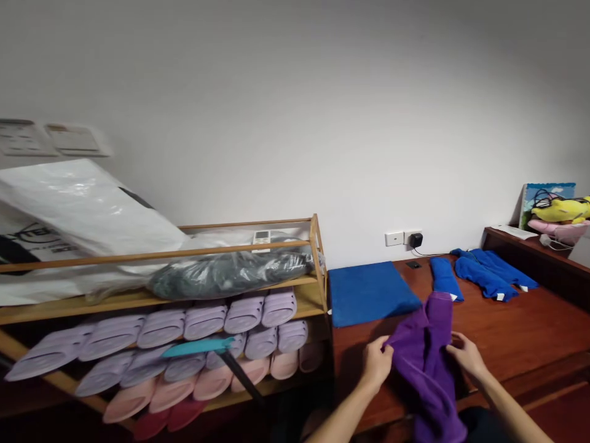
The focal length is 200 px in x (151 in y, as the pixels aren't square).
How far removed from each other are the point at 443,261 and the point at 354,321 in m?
0.498

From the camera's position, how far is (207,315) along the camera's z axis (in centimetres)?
79.4

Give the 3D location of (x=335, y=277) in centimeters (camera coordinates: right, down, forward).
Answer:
(15.3, 30.4, 80.9)

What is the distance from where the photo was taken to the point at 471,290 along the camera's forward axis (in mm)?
556

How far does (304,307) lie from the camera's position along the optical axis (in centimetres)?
73.4

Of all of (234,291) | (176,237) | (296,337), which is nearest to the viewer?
(234,291)

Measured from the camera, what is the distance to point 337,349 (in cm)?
51.1

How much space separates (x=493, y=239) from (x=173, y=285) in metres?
1.267

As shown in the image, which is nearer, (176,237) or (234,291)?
(234,291)

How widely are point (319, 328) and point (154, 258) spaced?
0.609m

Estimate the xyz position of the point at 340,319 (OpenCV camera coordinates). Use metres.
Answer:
(0.131, 0.396, 0.605)

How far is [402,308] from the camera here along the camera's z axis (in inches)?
21.41

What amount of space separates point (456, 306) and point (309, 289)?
1.797 feet

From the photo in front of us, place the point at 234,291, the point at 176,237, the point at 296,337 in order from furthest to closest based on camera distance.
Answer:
the point at 296,337
the point at 176,237
the point at 234,291

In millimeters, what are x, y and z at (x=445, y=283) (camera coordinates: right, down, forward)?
(539, 321, 597)

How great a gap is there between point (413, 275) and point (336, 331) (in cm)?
39.5

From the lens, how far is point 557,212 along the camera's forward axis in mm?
443

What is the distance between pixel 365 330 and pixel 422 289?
0.912 feet

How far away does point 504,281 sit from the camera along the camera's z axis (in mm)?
492

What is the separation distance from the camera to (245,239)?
71.5 centimetres

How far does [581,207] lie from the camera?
0.386 metres

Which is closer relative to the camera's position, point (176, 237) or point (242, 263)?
point (242, 263)
